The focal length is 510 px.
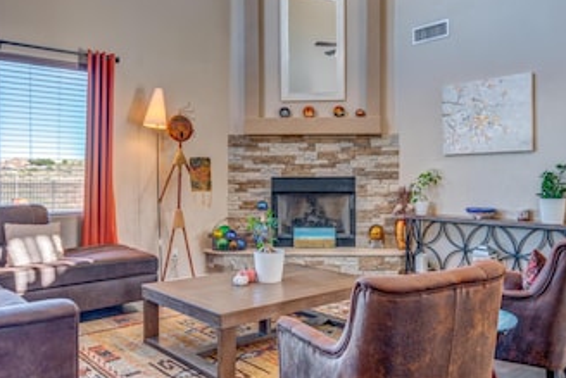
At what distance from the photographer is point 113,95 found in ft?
18.0

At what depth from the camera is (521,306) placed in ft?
8.99

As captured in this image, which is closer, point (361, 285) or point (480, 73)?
point (361, 285)

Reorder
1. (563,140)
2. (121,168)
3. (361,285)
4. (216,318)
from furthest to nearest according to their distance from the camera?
(121,168)
(563,140)
(216,318)
(361,285)

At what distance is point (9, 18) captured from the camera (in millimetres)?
4945

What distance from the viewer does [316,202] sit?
6657 mm

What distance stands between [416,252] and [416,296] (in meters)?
4.51

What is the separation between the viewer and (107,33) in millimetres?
5531

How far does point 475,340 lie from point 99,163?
4386 mm

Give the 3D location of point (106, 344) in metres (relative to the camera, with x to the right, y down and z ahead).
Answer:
(-1.29, 1.14, 3.90)

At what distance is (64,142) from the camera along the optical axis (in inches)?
211

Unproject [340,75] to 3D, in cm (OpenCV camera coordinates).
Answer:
(74, -143, 633)

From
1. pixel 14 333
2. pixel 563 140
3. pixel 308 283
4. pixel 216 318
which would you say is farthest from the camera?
pixel 563 140

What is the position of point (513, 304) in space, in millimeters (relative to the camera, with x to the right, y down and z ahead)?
(1290, 644, 2771)

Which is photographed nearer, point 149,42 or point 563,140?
point 563,140

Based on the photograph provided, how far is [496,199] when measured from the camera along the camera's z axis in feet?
17.2

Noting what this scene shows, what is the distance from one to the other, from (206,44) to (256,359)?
13.5 ft

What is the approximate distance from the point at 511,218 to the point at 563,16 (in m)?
2.01

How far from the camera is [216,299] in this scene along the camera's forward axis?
3306 millimetres

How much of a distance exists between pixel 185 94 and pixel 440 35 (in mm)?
3051

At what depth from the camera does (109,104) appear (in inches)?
213

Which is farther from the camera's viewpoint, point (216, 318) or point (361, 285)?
point (216, 318)

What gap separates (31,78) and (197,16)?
2.04 m
